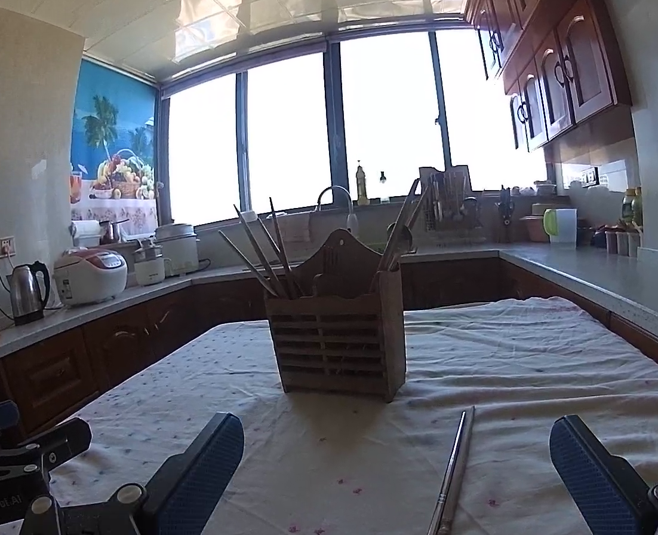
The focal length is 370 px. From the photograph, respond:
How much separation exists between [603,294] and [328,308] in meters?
0.468

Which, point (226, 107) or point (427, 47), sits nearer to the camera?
point (427, 47)

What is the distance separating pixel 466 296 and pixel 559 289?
0.706 m

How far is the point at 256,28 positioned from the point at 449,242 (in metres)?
1.866

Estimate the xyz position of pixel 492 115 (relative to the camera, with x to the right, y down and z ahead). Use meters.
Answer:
(0.969, -0.981, 1.993)

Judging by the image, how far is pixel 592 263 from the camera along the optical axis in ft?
2.628

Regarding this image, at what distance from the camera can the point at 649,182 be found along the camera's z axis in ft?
2.243

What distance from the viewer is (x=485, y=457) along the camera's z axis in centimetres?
24.0

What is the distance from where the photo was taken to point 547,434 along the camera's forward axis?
0.246 metres

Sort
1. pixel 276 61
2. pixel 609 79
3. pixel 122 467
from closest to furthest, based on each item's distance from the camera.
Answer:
pixel 122 467 < pixel 609 79 < pixel 276 61

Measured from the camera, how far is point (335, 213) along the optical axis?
81.95 inches

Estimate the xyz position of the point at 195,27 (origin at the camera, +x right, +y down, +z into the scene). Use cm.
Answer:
(-90.1, -150.5, 184.3)

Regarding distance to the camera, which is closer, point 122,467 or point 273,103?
point 122,467

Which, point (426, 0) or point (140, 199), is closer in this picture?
point (426, 0)

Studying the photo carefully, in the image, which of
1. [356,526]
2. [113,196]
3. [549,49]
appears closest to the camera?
[356,526]

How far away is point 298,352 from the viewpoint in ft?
1.368

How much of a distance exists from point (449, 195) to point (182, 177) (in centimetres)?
189.5

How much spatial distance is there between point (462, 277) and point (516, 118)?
102.4cm

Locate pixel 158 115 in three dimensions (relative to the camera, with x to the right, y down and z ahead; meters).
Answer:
(-1.353, -1.181, 2.464)

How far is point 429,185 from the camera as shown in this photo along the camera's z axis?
5.805 ft

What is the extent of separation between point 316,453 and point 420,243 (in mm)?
1723

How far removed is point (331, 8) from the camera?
1.863 metres

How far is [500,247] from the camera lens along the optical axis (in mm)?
1482
